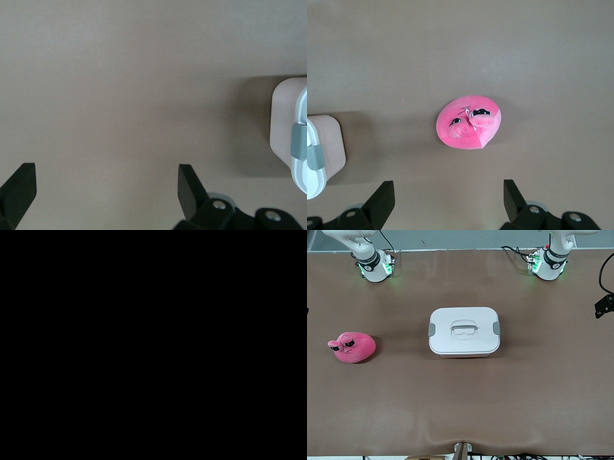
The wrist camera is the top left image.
Seen from the wrist camera, the box near x=299, y=139 is offset from the fingertips by 12.8 inches right.
The fingertips would draw even with the box near x=299, y=139 after a forward move of 10.2 inches.
